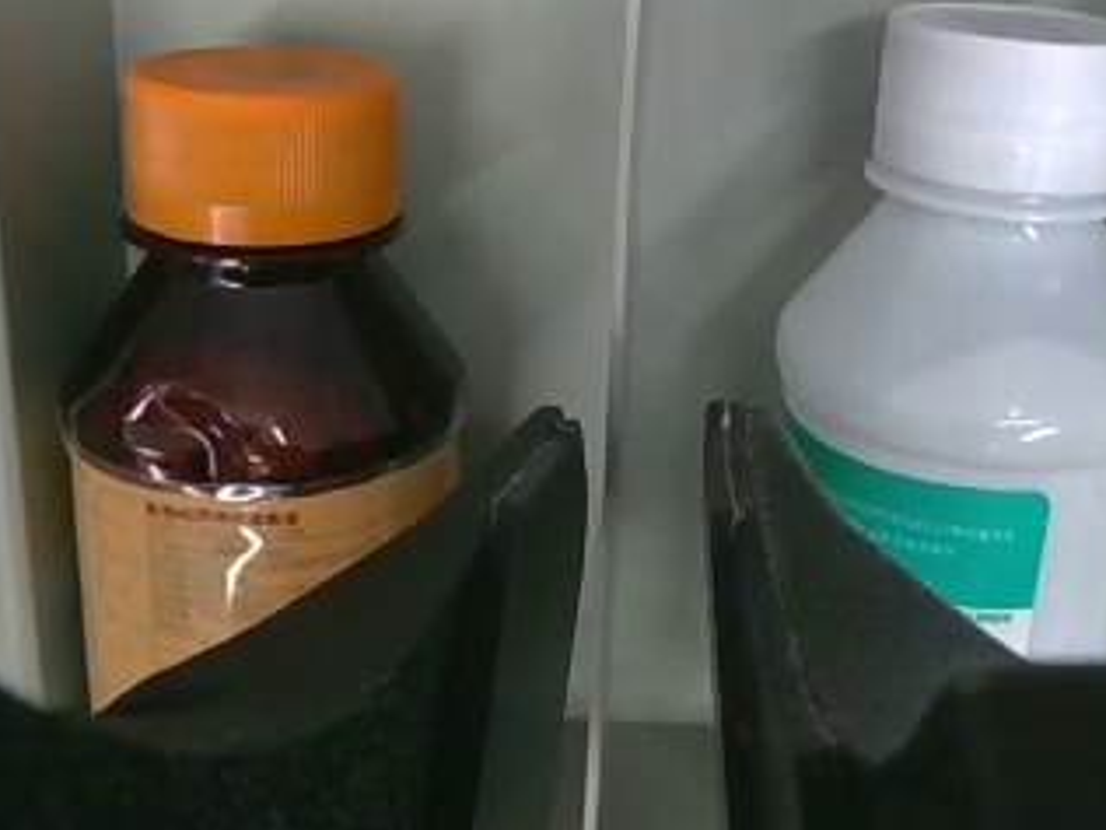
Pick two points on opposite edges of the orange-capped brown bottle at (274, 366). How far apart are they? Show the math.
Real span ≈ 4.0 cm
Edge pixels: (70, 384), (450, 352)
Span in the image = √((450 - 70)² + (384 - 352)²) = 381 px
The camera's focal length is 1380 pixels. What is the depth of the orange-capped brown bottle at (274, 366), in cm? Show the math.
Depth = focal length × real span / span in the image = 1380 × 4.0 / 381 = 14.5 cm
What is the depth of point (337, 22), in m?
0.170
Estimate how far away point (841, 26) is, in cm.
17.2
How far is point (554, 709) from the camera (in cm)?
12.6
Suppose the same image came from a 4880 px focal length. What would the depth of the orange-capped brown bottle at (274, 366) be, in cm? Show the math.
Depth = focal length × real span / span in the image = 4880 × 4.0 / 381 = 51.2 cm
